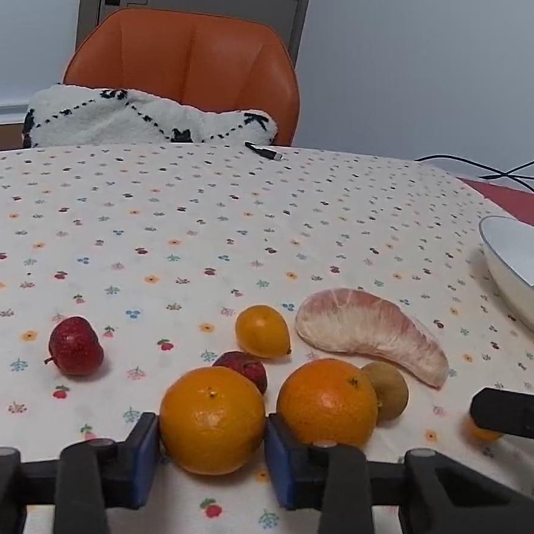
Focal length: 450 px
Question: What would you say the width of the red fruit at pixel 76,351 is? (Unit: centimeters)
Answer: 2.4 centimetres

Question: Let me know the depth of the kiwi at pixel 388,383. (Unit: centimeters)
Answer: 18.8 centimetres

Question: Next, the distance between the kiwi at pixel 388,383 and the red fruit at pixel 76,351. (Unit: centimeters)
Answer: 13.6 centimetres

